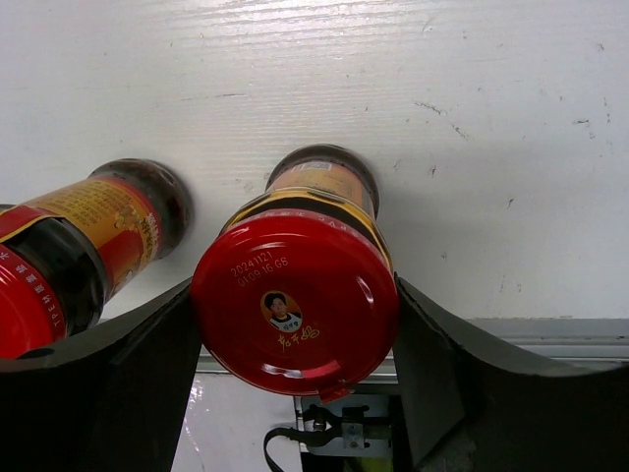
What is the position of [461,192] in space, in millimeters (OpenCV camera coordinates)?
(88, -30, 232)

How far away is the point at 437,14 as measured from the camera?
0.645ft

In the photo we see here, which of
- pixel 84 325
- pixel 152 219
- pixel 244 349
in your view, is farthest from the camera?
pixel 152 219

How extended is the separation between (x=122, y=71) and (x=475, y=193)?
0.221 meters

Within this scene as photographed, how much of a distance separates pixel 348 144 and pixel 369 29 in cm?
6.1

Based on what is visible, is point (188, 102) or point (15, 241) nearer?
point (15, 241)

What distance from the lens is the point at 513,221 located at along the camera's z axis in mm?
235

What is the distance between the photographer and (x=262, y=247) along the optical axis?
10.6 cm

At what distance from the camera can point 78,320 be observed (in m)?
0.149

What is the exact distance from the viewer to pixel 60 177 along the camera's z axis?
0.254 m

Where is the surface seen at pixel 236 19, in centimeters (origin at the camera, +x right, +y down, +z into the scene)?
(-4.3, -12.1, 20.7)

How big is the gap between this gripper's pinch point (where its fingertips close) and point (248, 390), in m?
0.193

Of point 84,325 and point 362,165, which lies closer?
point 84,325

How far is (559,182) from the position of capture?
22.3cm

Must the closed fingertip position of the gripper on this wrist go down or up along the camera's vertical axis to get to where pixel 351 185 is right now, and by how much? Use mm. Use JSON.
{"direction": "up", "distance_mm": 42}

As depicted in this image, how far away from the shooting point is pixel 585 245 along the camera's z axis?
23.6 centimetres

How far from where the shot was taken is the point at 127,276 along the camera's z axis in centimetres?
19.0

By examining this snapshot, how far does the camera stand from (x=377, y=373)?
0.084 meters

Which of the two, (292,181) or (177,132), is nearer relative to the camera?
(292,181)

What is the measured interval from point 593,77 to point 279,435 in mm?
332

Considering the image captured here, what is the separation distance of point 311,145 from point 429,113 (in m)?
0.070

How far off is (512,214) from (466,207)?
0.028m

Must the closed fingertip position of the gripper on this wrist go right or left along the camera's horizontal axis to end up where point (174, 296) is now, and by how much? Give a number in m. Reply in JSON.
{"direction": "left", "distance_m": 0.034}

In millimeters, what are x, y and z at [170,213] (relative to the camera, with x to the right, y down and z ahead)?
(-85, -16, 226)

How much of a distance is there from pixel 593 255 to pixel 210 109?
0.825 feet

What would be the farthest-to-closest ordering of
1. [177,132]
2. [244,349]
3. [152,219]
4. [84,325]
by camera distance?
[177,132], [152,219], [84,325], [244,349]

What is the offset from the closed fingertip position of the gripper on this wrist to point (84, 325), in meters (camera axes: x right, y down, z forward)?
(-0.087, 0.017, 0.005)
